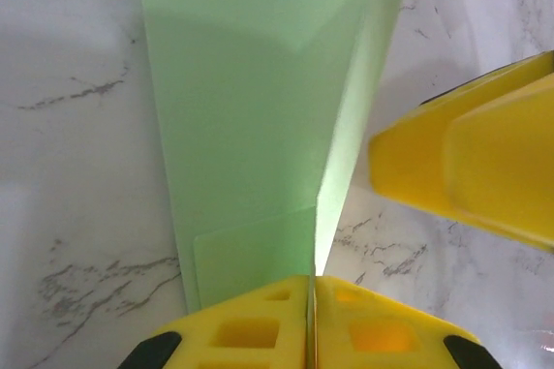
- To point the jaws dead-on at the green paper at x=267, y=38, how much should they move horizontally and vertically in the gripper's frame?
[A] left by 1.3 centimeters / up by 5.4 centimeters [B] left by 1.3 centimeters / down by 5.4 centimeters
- [A]
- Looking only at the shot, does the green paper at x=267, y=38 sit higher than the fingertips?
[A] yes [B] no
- [A]
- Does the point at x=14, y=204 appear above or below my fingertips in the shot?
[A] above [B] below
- [A]
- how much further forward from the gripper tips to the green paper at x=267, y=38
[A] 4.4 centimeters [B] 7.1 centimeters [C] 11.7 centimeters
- [A]
